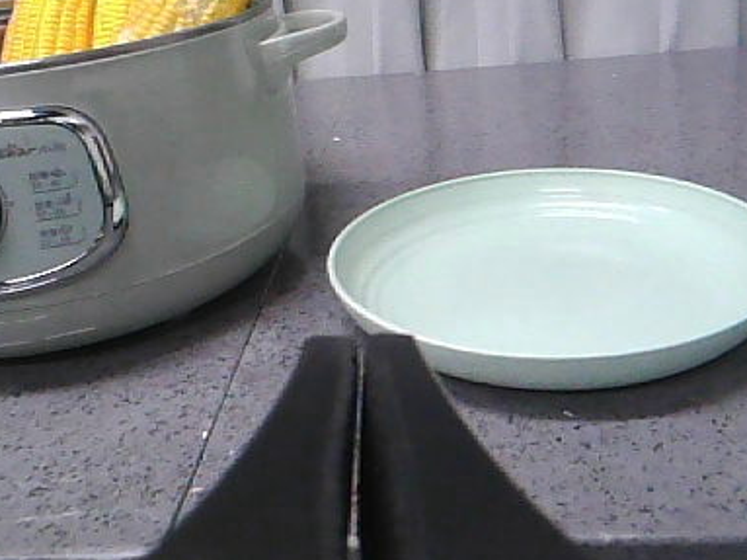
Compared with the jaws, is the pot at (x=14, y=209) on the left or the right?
left
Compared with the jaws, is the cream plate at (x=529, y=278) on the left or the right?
right
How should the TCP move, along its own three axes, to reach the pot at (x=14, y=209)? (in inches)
left 5.2 inches, down 3.1 inches, forward 9.6 inches
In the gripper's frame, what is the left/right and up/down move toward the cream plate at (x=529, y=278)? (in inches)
right 3.2 inches, down 5.4 inches
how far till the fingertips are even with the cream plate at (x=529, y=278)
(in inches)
11.6 inches
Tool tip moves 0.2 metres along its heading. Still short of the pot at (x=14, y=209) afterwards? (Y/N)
Y
